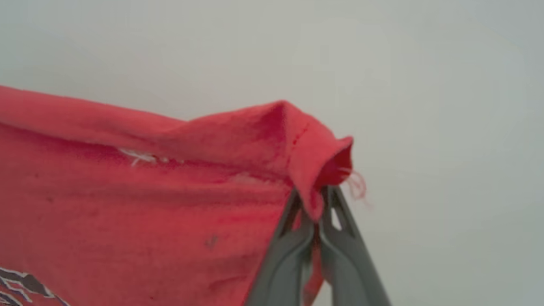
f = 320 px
The surface at (x=130, y=79) lies at roughly 39 centimetres from the camera.
Along the camera's viewing axis, the surface at (x=116, y=24) is 37 centimetres out.
The camera depth at the surface at (x=420, y=138) is 32 centimetres.
Weighing the surface at (x=160, y=24) against the surface at (x=468, y=41) for camera distance, the nearer is the surface at (x=468, y=41).
The direct distance between the surface at (x=303, y=25) and the surface at (x=420, y=138) works out to 16 centimetres.
The depth of the surface at (x=303, y=25) is 32 centimetres.
From where the picture was taken, the surface at (x=299, y=22) is about 32 centimetres away.
